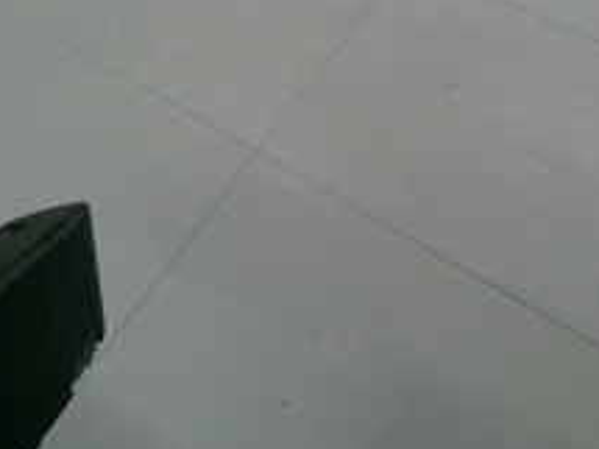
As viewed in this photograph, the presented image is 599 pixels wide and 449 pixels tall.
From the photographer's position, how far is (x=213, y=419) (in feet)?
0.552

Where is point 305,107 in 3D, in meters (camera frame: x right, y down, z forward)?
(0.002, -0.039, 0.200)

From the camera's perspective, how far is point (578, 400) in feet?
0.510

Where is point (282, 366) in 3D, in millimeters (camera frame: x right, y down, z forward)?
(-4, 39, 171)

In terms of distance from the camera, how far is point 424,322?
0.169 m

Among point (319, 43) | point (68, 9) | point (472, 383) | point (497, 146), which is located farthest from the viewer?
point (68, 9)

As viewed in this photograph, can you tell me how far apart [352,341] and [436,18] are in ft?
0.380

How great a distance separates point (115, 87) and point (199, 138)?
39mm

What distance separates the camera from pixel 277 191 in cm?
19.1

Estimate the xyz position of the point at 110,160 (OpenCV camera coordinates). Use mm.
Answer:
(-62, -21, 204)

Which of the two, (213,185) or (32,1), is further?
(32,1)

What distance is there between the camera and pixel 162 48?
8.58 inches

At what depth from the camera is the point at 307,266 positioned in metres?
0.180

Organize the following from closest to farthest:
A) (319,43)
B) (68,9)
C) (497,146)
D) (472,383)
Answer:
(472,383) → (497,146) → (319,43) → (68,9)

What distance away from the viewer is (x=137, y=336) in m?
0.180

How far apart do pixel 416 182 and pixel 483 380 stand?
6.1 cm

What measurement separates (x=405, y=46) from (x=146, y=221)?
10.4cm

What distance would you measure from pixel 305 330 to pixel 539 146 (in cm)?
9.1

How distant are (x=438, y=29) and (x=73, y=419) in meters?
0.167

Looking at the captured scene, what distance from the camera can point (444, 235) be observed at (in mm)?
177

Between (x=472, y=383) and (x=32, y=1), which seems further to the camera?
(x=32, y=1)

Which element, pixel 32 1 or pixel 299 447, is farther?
pixel 32 1

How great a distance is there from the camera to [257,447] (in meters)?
0.164
